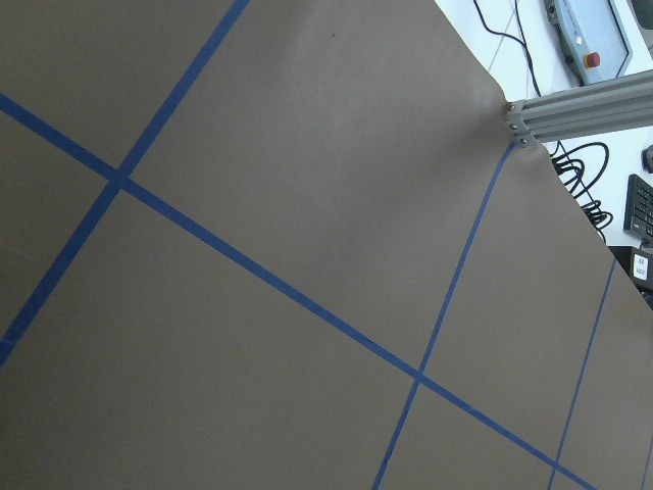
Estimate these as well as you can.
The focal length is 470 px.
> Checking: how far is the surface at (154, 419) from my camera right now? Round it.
39 centimetres
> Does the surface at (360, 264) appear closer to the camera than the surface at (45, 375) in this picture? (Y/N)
N
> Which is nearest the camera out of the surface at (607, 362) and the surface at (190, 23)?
the surface at (190, 23)
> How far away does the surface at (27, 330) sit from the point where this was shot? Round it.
33 centimetres
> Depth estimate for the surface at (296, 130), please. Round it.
46 centimetres
